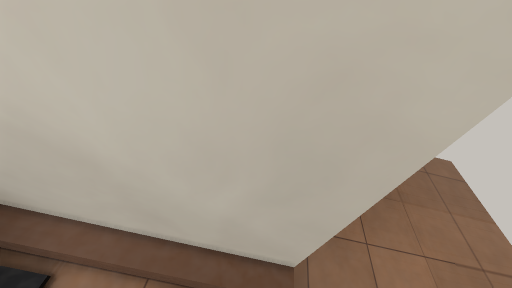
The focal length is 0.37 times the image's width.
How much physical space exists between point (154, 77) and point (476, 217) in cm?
183.1

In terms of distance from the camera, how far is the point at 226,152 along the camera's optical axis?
0.346 m

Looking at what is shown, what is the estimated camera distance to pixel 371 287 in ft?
2.777

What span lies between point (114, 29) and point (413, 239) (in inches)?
55.33

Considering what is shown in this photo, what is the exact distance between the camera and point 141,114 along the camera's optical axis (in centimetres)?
31.2

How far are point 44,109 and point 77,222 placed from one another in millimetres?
557

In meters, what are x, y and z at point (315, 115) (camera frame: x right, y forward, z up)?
(0.079, 0.270, 0.038)

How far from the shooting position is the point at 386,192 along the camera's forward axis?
14.24 inches

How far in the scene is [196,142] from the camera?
13.34 inches

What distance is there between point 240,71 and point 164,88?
0.110m

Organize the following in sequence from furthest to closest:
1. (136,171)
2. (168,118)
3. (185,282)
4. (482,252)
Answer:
(482,252) → (185,282) → (136,171) → (168,118)

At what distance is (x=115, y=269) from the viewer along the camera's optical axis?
699 millimetres

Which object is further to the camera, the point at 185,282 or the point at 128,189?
the point at 185,282

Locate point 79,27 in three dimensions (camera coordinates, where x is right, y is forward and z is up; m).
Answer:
(-0.201, 0.231, 0.133)

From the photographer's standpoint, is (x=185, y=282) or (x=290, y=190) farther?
(x=185, y=282)

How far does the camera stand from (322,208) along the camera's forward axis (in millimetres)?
428

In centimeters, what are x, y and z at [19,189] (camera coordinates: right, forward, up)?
(-67.8, 58.2, -13.0)

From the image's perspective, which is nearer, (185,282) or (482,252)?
(185,282)

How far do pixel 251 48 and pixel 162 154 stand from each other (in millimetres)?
259

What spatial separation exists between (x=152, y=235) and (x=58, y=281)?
33.1cm

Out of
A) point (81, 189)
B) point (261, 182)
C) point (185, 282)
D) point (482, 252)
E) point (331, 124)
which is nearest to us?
point (331, 124)

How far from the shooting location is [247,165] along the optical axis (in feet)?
1.190

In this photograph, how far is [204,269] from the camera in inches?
26.57
